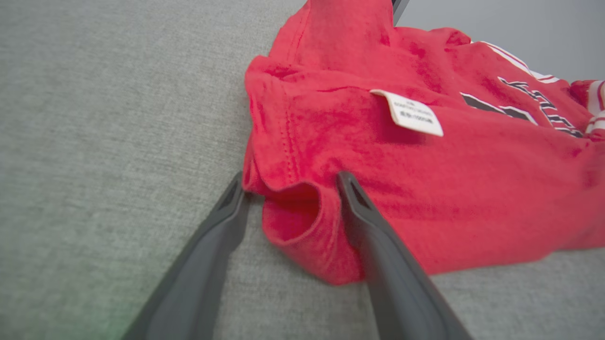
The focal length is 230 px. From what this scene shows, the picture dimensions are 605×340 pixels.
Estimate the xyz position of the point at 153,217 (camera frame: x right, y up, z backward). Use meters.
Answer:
(-0.051, -0.018, -0.079)

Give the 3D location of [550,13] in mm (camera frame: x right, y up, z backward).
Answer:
(599, 364, -511)

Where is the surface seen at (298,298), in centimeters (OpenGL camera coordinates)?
(-0.1, -4.5, -7.7)

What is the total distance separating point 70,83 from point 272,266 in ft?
0.404

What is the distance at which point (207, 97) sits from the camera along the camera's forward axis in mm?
117

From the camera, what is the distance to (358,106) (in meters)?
0.114

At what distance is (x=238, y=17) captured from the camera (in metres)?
0.177

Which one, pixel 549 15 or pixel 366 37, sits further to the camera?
pixel 549 15

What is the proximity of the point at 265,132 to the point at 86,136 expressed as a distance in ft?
0.234

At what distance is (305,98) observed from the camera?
110mm

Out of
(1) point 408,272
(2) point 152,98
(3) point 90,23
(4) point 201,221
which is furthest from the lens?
(3) point 90,23

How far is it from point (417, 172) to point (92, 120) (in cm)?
14.5

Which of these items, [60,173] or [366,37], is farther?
[366,37]

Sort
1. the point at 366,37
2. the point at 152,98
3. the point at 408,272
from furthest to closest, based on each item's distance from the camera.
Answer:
the point at 366,37 > the point at 152,98 > the point at 408,272

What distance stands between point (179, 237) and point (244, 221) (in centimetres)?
2.2

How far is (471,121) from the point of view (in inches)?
4.92

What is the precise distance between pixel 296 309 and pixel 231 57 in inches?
5.40

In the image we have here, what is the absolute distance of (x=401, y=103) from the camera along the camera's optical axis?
11.1 centimetres

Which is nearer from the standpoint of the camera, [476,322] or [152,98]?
[476,322]

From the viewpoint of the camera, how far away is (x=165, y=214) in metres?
0.081

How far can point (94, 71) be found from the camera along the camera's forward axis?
0.109 meters

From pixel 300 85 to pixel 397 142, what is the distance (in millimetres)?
58

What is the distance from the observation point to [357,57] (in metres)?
0.158
